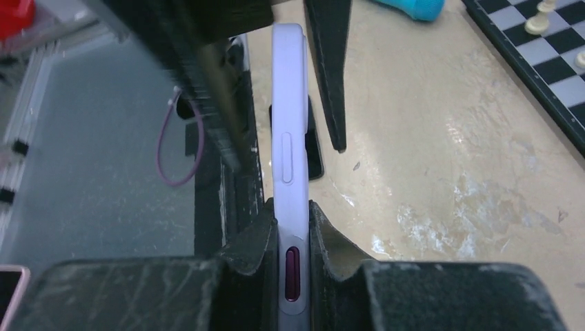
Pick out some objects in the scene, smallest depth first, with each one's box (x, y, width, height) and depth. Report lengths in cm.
1. chessboard: [463, 0, 122, 156], 38.1 cm
2. white chess piece: [525, 0, 32, 35], 39.1 cm
3. black smartphone: [269, 97, 55, 84], 43.0 cm

